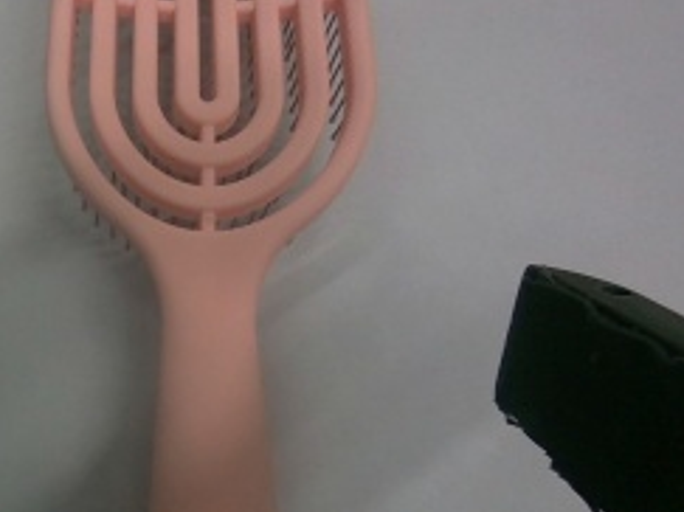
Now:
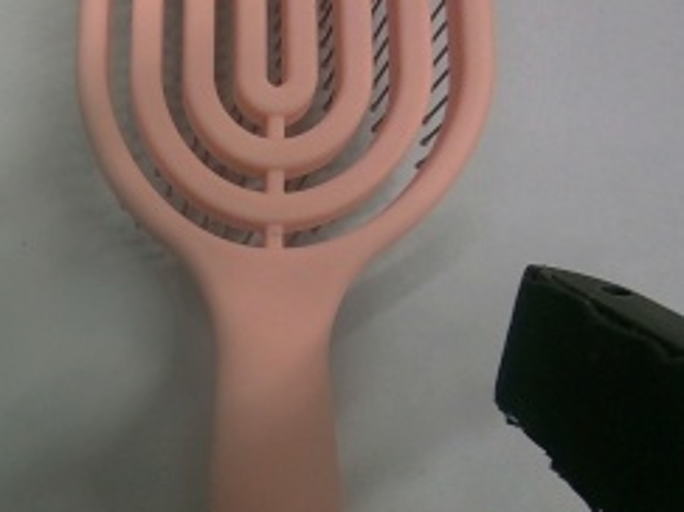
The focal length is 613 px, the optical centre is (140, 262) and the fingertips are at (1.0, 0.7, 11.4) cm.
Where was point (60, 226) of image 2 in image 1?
[32, 231]
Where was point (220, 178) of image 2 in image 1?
[164, 174]
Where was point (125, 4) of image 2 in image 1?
[85, 41]
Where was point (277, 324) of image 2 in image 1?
[211, 295]
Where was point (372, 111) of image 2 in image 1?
[286, 119]
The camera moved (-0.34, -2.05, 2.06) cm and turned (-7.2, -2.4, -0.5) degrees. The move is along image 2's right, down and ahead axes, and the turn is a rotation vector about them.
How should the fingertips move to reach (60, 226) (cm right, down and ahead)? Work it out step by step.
Same point in image 1: (32, 231)
Lens distortion: small
Without the rotation = (32, 231) rotated by (7.2, 2.4, 0.5) degrees = (58, 152)
Disparity in y = 152 − 226 = -74 px
Pixels from centre = 152 − 262 = -110 px
Depth = (focal length × move down − pixels from centre × move ahead) ÷ disparity = (613 × (-2.05) − (-110) × 2.06) ÷ (-74) = (-1256.65 − (-226.6)) ÷ (-74) = -1030.05 ÷ (-74) = 13.9 cm
Right of the camera = (x − centre x) × depth ÷ focal length = (60 − 140) × 13.9 ÷ 613 = -1.8 cm
Down from the camera = (y − centre y) × depth ÷ focal length = (226 − 262) × 13.9 ÷ 613 = -0.8 cm
From the fingertips = (right, down, depth) − fingertips = (-1.8, -0.8, 13.9) − (1.0, 0.7, 11.4) = (-2.8, -1.5, 2.5) cm
If I closed now, would that point be between the fingertips? no
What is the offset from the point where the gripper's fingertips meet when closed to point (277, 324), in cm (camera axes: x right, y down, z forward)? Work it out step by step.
Same point in image 1: (211, 295)
Lens distortion: small
Without the rotation = (211, 295) rotated by (7.2, 2.4, 0.5) degrees = (237, 219)
Disparity in y = 219 − 324 = -105 px
Pixels from centre = 219 − 262 = -43 px
Depth = (focal length × move down − pixels from centre × move ahead) ÷ disparity = (613 × (-2.05) − (-43) × 2.06) ÷ (-105) = (-1256.65 − (-88.58)) ÷ (-105) = -1168.07 ÷ (-105) = 11.1 cm
Right of the camera = (x − centre x) × depth ÷ focal length = (277 − 140) × 11.1 ÷ 613 = 2.5 cm
Down from the camera = (y − centre y) × depth ÷ focal length = (324 − 262) × 11.1 ÷ 613 = 1.1 cm
From the fingertips = (right, down, depth) − fingertips = (2.5, 1.1, 11.1) − (1.0, 0.7, 11.4) = (1.5, 0.4, -0.3) cm
If I closed now, would that point be between the fingertips? yes
